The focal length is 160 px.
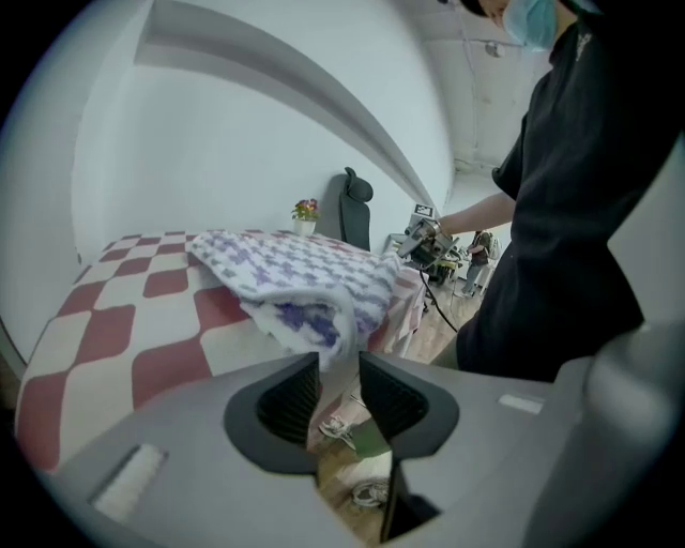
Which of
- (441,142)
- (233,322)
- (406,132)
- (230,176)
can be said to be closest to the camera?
(233,322)

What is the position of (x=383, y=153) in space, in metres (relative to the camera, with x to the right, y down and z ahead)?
(0.342, -0.992, 1.139)

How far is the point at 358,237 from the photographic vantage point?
3.259 ft

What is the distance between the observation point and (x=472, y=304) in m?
2.480

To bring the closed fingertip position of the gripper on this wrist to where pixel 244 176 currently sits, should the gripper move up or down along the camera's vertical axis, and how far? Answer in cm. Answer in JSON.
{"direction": "up", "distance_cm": 43.4}

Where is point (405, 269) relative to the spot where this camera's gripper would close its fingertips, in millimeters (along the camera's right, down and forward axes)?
(204, -66, 415)

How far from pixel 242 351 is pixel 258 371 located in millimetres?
56

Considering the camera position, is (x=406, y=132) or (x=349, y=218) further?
(x=406, y=132)

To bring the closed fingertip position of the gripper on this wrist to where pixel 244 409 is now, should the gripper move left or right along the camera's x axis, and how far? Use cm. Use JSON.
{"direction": "left", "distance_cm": 4.6}

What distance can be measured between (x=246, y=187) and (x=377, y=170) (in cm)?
102.8

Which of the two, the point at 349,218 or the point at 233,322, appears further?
the point at 349,218

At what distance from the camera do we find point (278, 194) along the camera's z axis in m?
0.666

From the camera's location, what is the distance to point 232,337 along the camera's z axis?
0.410ft

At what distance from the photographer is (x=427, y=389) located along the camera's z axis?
5.7 cm

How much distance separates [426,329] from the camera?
152.3 centimetres

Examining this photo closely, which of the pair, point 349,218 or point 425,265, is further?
point 349,218

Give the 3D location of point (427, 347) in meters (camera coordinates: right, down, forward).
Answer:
(0.757, 0.663, 1.267)

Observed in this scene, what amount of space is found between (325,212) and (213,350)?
3.074ft

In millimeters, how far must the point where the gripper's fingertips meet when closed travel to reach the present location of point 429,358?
1414

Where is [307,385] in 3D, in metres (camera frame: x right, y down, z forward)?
(-0.023, 0.075, 0.093)

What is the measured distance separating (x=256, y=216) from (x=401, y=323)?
681mm

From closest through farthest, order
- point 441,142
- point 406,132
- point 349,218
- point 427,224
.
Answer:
point 427,224
point 349,218
point 406,132
point 441,142

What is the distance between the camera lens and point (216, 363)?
97 mm

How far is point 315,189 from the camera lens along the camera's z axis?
81.1 centimetres

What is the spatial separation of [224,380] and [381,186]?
60.50 inches

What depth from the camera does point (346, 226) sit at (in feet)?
2.637

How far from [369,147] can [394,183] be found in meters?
0.561
